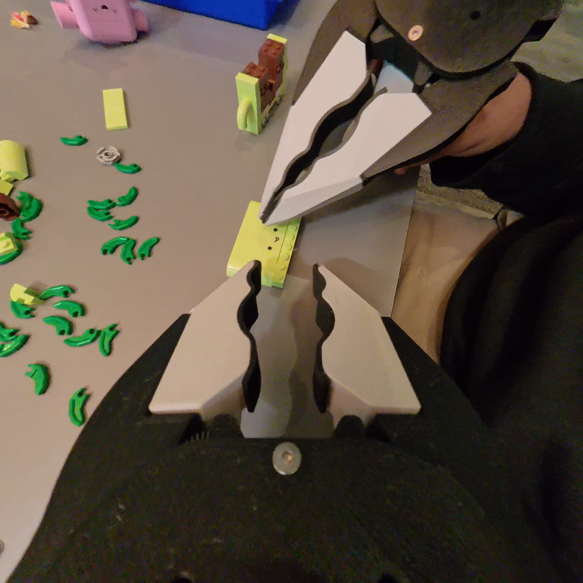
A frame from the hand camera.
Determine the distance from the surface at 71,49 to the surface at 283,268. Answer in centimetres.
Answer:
31.5 centimeters
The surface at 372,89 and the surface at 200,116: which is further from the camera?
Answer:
the surface at 200,116
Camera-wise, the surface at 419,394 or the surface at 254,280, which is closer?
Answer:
the surface at 419,394
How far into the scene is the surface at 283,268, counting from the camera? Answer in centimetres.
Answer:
16.6 centimeters
